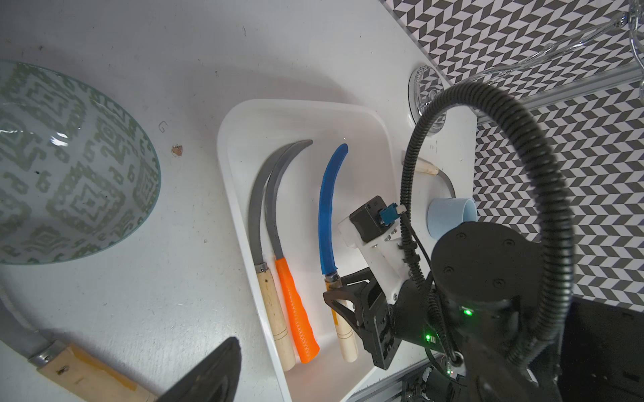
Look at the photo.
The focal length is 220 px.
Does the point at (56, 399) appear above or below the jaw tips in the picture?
The point at (56, 399) appears below the jaw tips in the picture.
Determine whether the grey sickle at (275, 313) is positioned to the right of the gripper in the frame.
nope
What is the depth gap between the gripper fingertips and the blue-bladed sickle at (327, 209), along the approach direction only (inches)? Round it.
About 8 in, forward only.
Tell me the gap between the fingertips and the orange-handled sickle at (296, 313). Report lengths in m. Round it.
That's about 0.25 m.
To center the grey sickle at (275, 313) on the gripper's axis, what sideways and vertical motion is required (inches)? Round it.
It's 3 in to the left and 6 in down in the gripper's frame.
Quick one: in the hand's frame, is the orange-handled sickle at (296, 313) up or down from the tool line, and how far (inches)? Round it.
Go 7 in down.
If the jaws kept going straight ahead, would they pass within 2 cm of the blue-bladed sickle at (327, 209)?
nope
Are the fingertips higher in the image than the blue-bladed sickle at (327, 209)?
Nope.
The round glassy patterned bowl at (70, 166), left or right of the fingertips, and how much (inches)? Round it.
Roughly 9 in to the left.
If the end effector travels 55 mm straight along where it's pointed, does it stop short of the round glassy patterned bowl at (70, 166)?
yep
